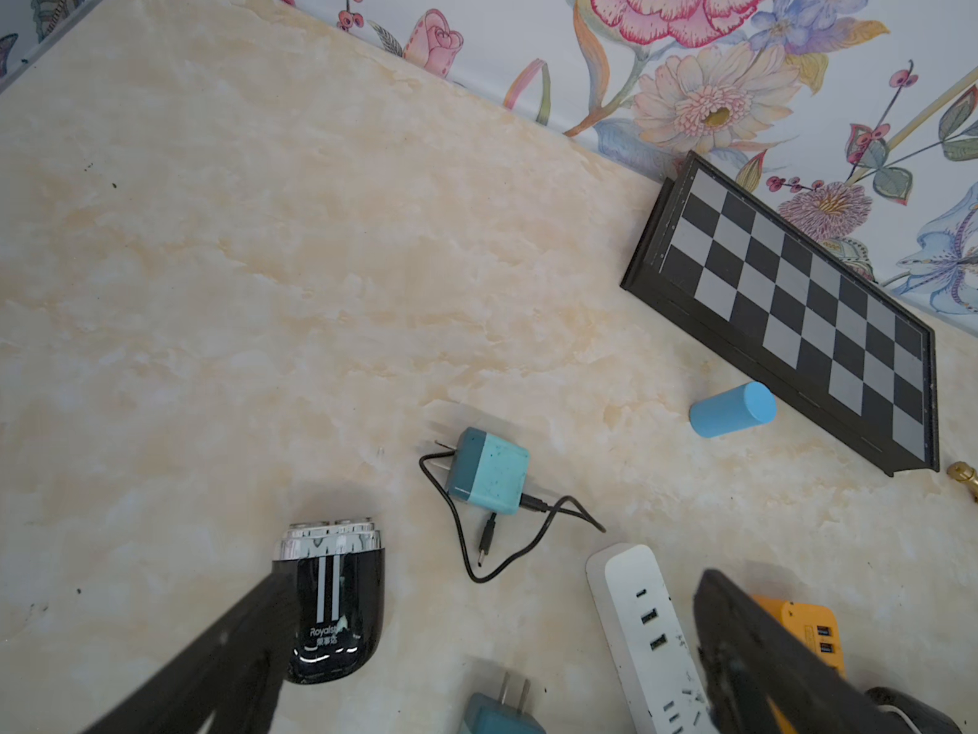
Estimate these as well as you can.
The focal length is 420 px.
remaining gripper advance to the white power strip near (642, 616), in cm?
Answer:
10.1 cm.
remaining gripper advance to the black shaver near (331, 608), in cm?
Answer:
7.0 cm.
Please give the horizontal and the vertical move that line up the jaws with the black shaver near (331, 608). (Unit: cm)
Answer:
8.3 cm left, 10.8 cm down.
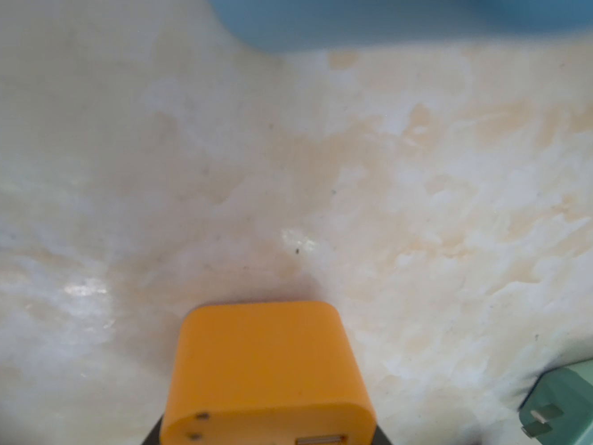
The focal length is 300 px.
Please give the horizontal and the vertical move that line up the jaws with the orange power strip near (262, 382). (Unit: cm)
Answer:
0.2 cm left, 3.3 cm up.
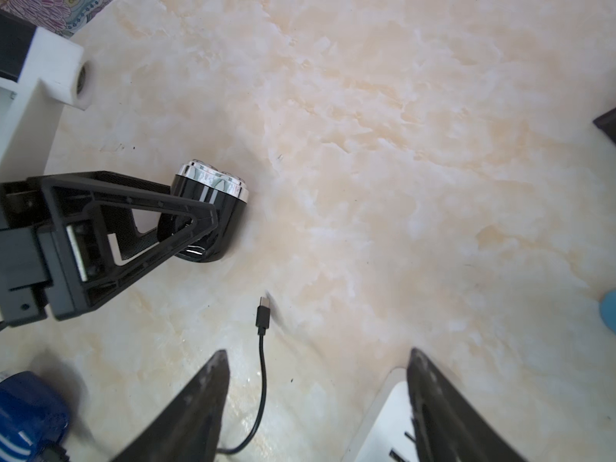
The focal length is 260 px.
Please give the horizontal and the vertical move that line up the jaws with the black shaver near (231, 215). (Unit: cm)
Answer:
6.7 cm left, 0.4 cm up.
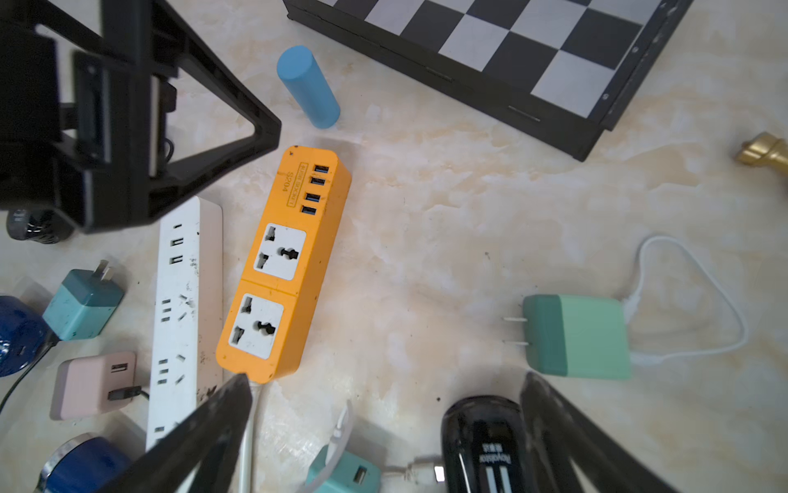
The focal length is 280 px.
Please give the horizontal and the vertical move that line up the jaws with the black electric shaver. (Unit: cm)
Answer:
5.1 cm right, 6.9 cm down.
